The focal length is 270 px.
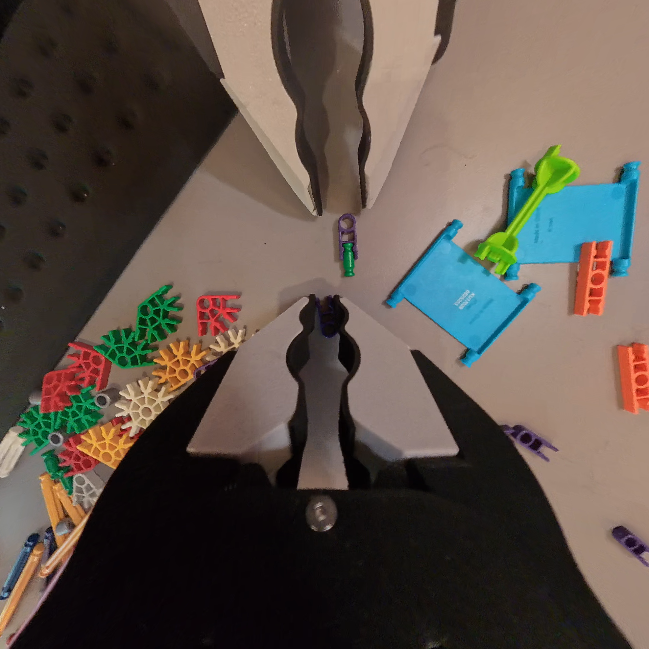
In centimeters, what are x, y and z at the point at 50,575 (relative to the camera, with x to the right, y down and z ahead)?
(-18.9, 17.3, 18.7)

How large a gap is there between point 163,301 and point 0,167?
0.095m

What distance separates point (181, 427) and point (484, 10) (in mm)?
221

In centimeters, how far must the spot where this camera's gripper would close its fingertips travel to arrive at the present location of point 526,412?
13.3

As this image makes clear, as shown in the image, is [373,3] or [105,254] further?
[105,254]

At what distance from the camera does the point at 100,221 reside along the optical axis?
139 mm

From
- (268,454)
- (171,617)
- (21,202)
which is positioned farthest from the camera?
(21,202)

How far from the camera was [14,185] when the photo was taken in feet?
0.444

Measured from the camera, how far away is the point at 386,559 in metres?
0.044

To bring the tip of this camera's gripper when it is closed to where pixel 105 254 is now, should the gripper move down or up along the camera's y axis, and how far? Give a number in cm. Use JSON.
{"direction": "up", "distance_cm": 2.3}

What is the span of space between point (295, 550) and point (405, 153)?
0.549 ft

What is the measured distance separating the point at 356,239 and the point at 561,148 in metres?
0.112

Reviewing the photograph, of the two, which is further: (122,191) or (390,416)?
(122,191)

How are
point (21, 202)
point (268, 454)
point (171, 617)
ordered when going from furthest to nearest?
point (21, 202), point (268, 454), point (171, 617)

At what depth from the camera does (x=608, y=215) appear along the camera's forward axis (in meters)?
0.139

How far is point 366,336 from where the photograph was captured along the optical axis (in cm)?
10.1

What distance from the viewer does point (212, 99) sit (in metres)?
0.134

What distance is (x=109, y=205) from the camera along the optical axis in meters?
0.138

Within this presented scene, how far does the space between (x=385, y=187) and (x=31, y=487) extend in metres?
0.294

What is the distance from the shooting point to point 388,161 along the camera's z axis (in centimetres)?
11.5

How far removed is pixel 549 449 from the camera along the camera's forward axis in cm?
15.8

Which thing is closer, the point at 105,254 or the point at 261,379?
the point at 261,379

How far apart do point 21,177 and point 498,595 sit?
22.9 cm

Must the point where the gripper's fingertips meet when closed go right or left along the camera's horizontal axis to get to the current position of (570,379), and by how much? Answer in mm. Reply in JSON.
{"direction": "right", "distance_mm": 137}

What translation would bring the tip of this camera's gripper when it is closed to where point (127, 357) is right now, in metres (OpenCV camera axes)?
(-0.116, 0.034, 0.007)

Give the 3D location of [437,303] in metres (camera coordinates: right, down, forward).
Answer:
(0.063, -0.011, 0.150)

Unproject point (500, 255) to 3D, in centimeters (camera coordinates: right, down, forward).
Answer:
(8.8, -3.4, 13.5)
